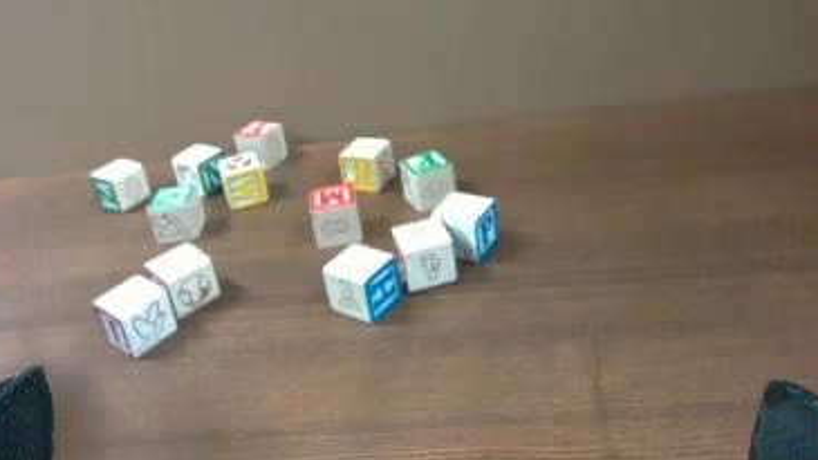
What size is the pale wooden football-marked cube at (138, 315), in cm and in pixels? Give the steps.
Real size: about 3.9 cm
Edge pixels: (106, 334), (168, 298)
Size in the image = sqrt((168 - 106)^2 + (334 - 298)^2) = 72 px
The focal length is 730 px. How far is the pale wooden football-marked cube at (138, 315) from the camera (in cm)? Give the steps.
Depth = focal length * real size / size in the image = 730 * 3.9 / 72 = 39.5 cm
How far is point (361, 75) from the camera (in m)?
0.62
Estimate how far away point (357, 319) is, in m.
0.41
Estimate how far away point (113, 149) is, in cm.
65.7
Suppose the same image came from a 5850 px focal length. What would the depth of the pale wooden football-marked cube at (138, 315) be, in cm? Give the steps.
Depth = focal length * real size / size in the image = 5850 * 3.9 / 72 = 316.9 cm
